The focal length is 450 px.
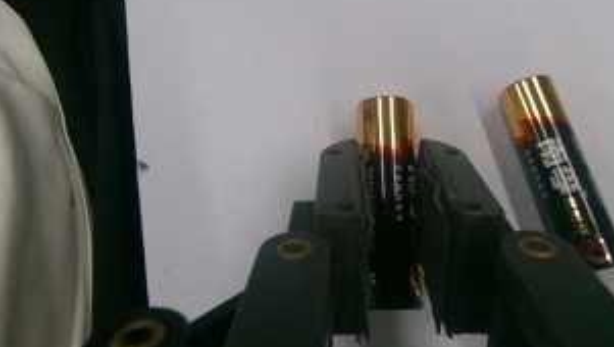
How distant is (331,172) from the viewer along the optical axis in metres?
0.09

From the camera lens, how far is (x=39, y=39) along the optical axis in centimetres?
21.2

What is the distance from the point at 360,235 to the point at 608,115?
91 millimetres

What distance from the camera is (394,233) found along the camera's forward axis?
0.274 feet

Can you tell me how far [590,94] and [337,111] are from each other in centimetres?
7.2

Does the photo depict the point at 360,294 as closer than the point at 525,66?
Yes

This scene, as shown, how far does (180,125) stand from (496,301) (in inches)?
3.68

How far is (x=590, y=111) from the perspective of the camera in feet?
0.38

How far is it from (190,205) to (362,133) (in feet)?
0.17

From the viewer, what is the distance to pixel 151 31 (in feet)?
0.45

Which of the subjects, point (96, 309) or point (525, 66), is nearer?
point (525, 66)

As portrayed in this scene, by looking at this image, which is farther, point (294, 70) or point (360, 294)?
point (294, 70)

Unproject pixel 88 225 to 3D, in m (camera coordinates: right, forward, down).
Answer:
(-0.080, 0.173, 0.019)

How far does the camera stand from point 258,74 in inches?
5.09

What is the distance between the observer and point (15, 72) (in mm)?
208

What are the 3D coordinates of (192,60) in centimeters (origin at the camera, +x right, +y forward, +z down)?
(-3.3, 13.3, -3.4)

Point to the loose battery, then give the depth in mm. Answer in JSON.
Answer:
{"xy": [559, 172], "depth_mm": 99}

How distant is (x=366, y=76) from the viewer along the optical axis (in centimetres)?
12.6
